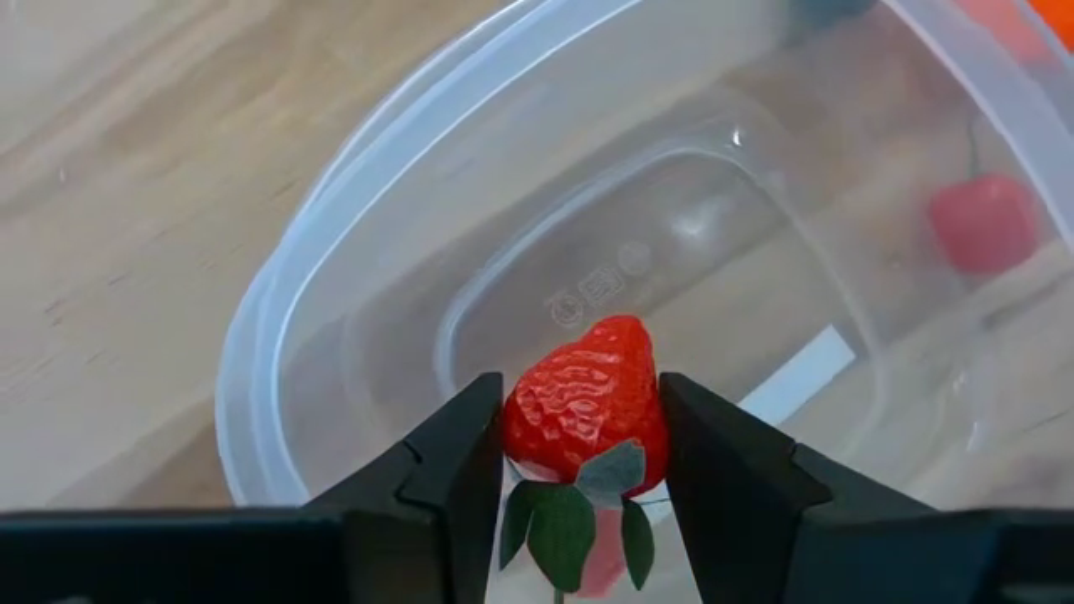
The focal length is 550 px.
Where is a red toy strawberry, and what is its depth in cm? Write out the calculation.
Location: (583, 416)
Edges: (583, 336), (583, 564)
Apparent span = 564 - 336 = 228 px
Physical span: about 4.0 cm
Distance = focal length * physical span / apparent span = 550 * 4.0 / 228 = 9.6 cm
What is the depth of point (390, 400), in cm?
14.7
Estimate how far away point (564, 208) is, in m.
0.142
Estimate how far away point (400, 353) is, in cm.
14.6
